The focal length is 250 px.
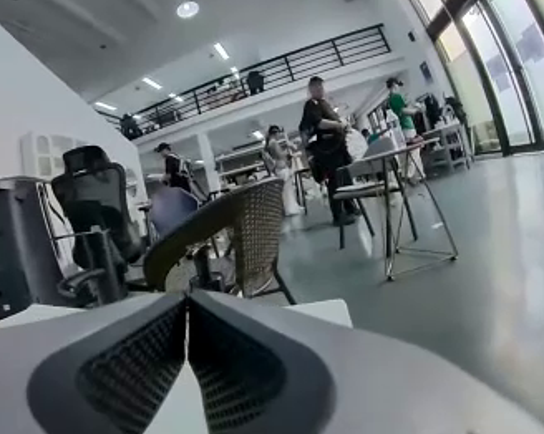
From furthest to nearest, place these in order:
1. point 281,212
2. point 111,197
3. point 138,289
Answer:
point 138,289 → point 111,197 → point 281,212

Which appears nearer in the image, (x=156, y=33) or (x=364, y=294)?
(x=364, y=294)

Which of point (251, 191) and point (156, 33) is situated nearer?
point (251, 191)

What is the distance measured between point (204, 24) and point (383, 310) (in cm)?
712.0

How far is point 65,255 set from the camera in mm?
1367

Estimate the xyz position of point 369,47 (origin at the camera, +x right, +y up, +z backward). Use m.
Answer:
(2.604, 3.919, -5.375)

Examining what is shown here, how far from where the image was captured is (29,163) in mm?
1898

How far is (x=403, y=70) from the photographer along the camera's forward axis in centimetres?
522.4

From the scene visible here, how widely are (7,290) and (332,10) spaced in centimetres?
769.5

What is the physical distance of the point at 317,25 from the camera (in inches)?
211.90

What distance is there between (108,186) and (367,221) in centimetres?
201.1

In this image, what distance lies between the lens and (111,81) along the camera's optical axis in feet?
18.78

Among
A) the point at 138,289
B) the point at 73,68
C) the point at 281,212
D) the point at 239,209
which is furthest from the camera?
the point at 73,68

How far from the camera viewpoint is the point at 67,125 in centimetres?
262.1

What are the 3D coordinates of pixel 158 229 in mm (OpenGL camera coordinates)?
(-875, -120, -1843)

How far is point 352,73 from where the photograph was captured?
531.3 cm

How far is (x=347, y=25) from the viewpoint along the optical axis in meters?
5.34

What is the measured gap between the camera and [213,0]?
4963 mm

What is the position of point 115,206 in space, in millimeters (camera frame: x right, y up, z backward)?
(-940, 38, -1331)

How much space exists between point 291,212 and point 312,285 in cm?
298.4

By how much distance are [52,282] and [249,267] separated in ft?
4.61

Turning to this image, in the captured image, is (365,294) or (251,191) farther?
(365,294)

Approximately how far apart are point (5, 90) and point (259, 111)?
16.682 ft
